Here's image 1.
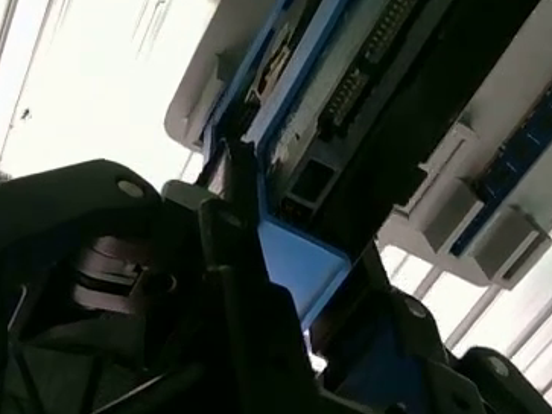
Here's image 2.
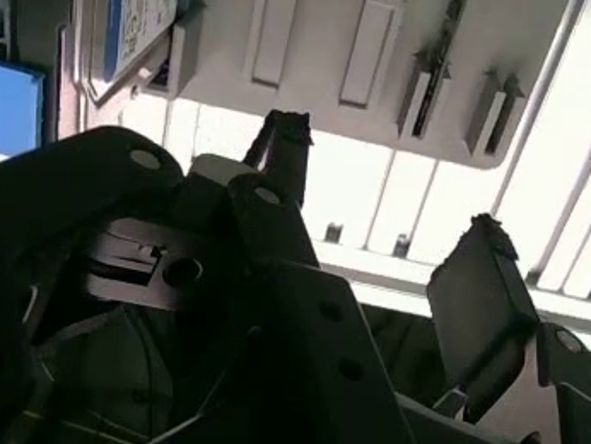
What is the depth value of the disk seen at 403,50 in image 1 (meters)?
0.108
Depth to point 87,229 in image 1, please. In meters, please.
0.094
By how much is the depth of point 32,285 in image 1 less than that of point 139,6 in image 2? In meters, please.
0.138
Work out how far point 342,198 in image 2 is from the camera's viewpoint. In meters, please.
0.371
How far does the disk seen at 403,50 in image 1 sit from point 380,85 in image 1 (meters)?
0.007
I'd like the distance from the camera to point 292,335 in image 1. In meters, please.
0.087
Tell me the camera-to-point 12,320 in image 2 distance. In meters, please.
0.069
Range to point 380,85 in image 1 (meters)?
0.111
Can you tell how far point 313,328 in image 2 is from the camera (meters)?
0.083
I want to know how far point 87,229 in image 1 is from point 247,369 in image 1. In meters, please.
0.036
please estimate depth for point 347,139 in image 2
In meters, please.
0.353
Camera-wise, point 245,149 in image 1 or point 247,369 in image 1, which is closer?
point 247,369 in image 1
